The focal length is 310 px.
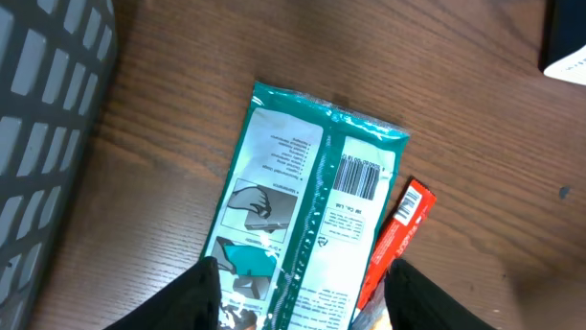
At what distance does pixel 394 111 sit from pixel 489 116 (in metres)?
0.104

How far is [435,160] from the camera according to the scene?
294mm

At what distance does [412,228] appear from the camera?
278 millimetres

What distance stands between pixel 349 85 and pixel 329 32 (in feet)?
0.165

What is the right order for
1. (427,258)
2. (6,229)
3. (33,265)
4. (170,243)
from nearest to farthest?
(6,229) → (33,265) → (170,243) → (427,258)

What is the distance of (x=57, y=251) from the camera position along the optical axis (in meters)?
0.238

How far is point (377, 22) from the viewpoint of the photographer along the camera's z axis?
0.284 metres

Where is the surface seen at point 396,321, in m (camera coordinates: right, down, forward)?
(0.028, 0.043, 0.084)

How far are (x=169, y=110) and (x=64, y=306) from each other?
0.168 meters

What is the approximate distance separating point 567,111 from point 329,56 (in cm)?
26.7

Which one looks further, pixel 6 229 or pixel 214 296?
pixel 6 229

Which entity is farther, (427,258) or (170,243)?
(427,258)

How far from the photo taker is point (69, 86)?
16.7cm

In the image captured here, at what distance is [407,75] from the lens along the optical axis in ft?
0.948

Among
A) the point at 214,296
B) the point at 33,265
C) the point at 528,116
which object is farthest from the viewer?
the point at 528,116

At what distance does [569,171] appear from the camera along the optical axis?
32.1 centimetres

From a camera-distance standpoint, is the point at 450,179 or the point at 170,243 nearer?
the point at 170,243

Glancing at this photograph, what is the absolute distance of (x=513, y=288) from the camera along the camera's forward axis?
0.309 meters

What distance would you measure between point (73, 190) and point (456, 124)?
0.337 meters

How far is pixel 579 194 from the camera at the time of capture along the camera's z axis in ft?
1.062

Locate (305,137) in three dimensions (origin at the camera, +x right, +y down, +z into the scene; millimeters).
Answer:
(11, -22, 255)

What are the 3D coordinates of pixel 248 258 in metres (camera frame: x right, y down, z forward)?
(-0.035, 0.073, 0.245)

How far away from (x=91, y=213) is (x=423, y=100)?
301mm
